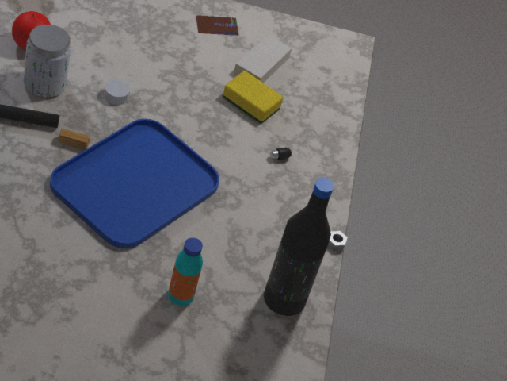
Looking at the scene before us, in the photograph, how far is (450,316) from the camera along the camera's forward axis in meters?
3.278

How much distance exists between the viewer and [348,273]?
330.5 centimetres

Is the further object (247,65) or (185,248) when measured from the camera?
(247,65)

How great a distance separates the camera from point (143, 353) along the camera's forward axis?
2.156 meters

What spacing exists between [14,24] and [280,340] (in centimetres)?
82.6

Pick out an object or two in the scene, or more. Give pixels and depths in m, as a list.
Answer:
- bottle (300, 254): 2.141 m
- sponge (253, 97): 2.558 m

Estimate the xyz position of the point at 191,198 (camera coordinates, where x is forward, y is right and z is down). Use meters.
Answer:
(2.396, -0.114, 0.014)

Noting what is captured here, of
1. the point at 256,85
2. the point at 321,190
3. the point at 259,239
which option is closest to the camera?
the point at 321,190

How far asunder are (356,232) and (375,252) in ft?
0.241

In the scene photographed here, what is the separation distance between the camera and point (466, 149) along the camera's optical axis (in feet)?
12.105

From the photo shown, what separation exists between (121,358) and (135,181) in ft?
1.269

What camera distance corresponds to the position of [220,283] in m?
2.283

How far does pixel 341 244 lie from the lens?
2.374m

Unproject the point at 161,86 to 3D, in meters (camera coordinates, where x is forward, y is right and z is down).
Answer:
(2.578, -0.181, -0.205)

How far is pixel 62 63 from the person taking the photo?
2.442 meters

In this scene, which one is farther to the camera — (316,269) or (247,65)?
(247,65)

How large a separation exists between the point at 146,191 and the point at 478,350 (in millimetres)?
1189

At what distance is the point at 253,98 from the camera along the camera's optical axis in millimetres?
2557
